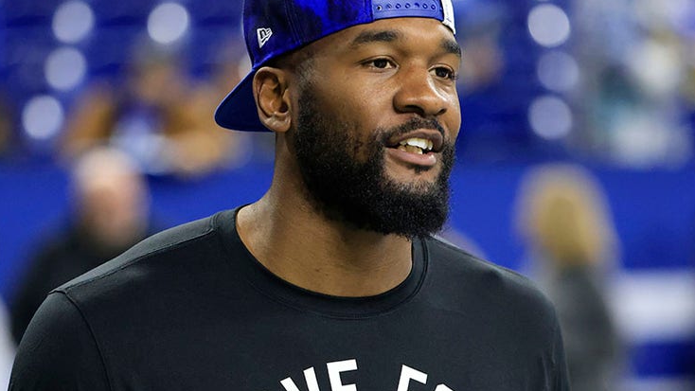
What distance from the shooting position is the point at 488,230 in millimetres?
15091

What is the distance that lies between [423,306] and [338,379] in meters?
0.30

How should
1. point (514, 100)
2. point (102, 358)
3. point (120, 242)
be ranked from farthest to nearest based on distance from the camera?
point (514, 100) → point (120, 242) → point (102, 358)

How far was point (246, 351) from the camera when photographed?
14.8 ft

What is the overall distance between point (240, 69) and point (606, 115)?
2.00 m

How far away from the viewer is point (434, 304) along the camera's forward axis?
481cm

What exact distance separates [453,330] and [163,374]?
0.57 m

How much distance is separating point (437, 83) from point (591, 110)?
11.9m

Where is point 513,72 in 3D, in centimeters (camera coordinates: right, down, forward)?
(113, -84, 2106)

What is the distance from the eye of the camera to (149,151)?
14.8 m

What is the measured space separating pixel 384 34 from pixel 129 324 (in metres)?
0.56

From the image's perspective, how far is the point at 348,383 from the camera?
4528mm

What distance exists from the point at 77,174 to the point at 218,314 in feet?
30.2

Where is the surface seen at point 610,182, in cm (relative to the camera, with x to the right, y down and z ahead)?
(131, -7, 1547)

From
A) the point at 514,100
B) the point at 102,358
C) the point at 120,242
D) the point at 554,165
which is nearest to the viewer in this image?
the point at 102,358

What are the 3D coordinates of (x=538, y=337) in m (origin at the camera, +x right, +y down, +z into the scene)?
(0.31, 0.23, 5.00)

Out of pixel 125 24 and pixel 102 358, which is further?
pixel 125 24

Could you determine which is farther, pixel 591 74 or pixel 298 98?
pixel 591 74

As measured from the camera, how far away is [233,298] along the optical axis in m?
4.60

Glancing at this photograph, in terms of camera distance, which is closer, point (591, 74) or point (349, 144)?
point (349, 144)

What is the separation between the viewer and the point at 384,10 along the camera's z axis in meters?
4.50

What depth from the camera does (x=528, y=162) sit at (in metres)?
15.1

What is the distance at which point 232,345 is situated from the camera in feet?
14.8
